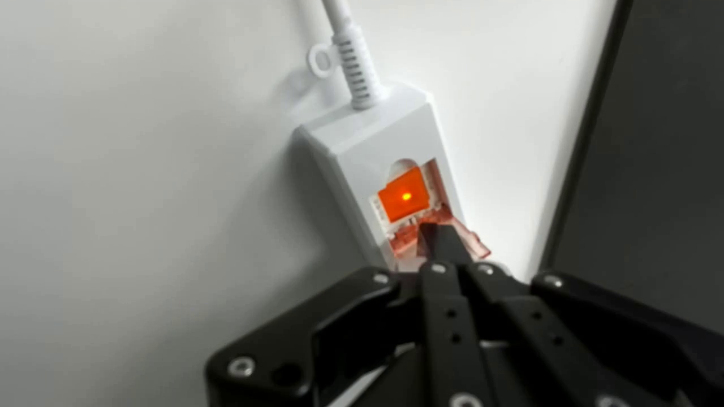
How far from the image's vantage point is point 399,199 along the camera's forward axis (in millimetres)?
186

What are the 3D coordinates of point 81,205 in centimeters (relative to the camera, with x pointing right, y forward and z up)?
(-11.6, 17.1, 0.0)

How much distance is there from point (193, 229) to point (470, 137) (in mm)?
157

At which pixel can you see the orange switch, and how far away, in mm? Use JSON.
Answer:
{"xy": [404, 194], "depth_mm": 186}

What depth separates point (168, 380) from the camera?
227mm

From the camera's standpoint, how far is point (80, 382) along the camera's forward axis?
206 millimetres

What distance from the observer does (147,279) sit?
0.197 m

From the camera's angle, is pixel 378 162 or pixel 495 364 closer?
pixel 495 364

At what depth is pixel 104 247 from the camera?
0.182 meters

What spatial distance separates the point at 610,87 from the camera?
262mm

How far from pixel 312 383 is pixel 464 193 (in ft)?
0.623

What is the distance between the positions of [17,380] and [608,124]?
361 millimetres

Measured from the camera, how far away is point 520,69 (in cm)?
23.2

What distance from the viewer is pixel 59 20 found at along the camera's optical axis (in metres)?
0.142

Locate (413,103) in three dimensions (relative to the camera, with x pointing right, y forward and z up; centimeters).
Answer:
(2.0, 16.7, 4.1)

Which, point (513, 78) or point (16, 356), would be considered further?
point (513, 78)

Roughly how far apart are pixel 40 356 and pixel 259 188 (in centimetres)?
12.7

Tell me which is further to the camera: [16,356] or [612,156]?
[612,156]
